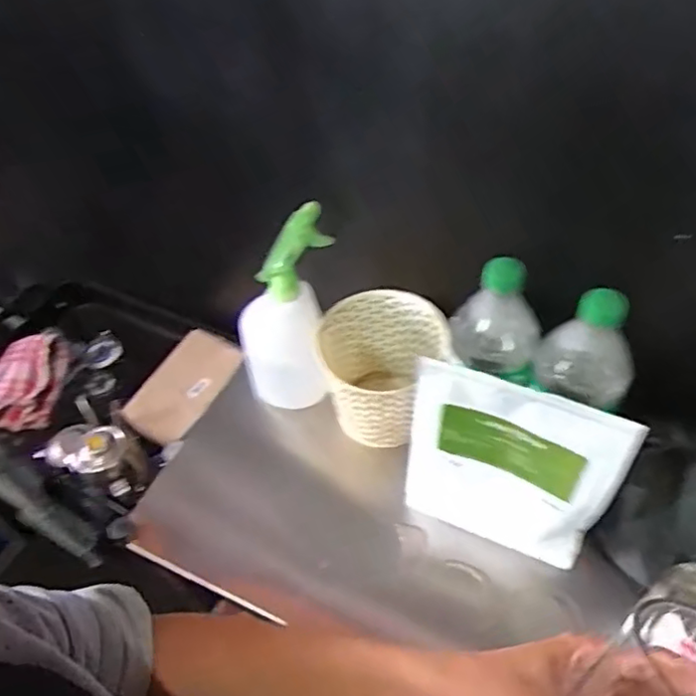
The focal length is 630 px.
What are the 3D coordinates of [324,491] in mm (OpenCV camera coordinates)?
(-51, 311, 1358)

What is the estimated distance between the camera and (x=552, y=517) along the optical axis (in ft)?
1.884

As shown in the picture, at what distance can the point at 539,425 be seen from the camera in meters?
0.521

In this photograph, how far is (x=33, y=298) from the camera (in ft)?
3.577

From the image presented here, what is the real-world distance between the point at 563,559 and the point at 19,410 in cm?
74.5

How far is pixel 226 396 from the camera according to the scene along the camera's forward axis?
1.243 metres

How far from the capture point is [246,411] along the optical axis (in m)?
1.265

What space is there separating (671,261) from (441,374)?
0.701ft

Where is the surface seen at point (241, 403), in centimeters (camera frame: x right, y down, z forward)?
(-21.3, 11.0, 125.3)

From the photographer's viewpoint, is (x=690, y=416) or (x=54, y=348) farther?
(x=54, y=348)

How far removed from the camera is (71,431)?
2.884 feet

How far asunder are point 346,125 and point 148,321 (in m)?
0.516

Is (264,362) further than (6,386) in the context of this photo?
No

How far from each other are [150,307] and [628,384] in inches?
30.58

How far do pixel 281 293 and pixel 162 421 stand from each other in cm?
32.6

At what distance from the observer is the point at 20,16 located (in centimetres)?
71.4

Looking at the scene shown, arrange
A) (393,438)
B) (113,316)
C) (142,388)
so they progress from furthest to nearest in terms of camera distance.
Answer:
(113,316) → (142,388) → (393,438)

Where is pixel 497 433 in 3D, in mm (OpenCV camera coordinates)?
(131, 74, 549)

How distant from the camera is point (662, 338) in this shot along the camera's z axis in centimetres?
56.3

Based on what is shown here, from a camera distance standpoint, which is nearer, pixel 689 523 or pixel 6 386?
pixel 689 523

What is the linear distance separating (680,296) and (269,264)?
1.214 feet

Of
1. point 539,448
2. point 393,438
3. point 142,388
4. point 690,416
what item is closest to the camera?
point 539,448

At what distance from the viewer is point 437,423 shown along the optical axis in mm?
571
